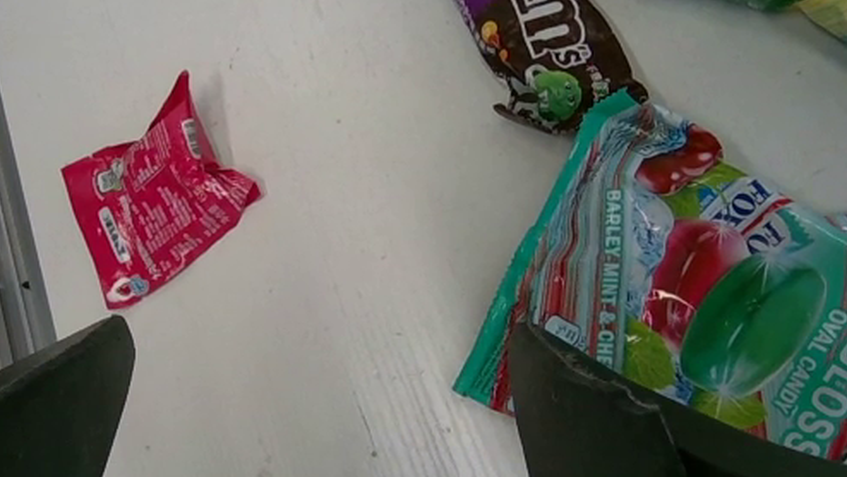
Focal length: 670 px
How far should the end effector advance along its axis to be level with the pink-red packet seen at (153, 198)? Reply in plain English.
About 6.2 inches.
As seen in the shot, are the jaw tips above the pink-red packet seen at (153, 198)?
No.
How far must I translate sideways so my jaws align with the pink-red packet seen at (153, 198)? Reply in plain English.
Approximately 3.7 inches to the left.
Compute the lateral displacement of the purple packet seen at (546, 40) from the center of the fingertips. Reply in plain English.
Roughly 3.3 inches to the right.
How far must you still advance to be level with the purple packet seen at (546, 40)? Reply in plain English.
Around 6.1 inches to go.
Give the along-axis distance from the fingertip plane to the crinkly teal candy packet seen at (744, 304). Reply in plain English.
I'd say 1.8 inches.
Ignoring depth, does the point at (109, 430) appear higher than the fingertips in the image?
No.
